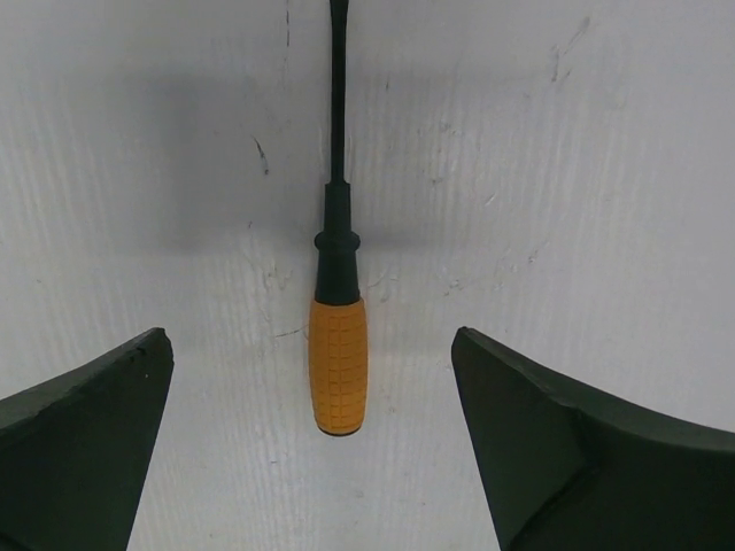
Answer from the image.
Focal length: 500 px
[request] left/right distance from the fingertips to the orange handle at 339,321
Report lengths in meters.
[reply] Right 0.009 m
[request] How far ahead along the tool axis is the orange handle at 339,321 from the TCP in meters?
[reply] 0.018 m
